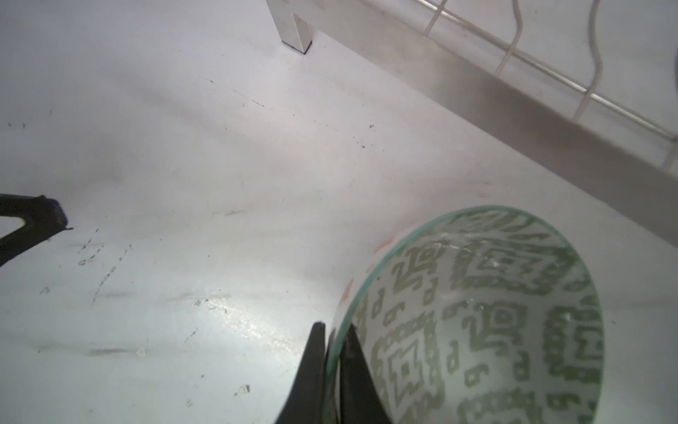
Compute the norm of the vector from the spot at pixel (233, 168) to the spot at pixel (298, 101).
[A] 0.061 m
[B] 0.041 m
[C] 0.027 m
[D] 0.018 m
A

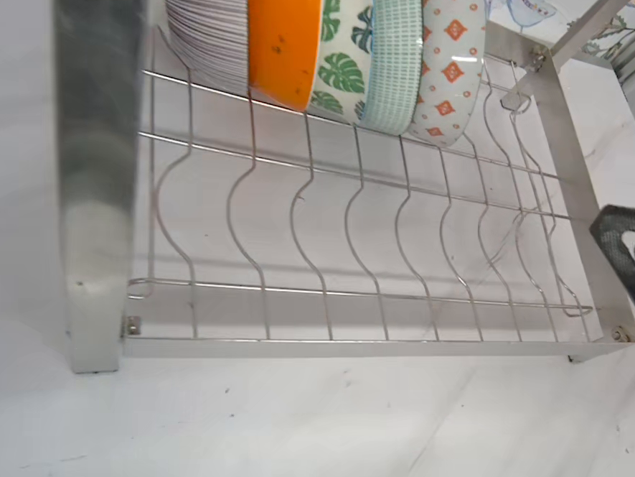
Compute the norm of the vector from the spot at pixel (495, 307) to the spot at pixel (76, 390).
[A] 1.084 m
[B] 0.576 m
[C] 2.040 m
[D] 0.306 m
D

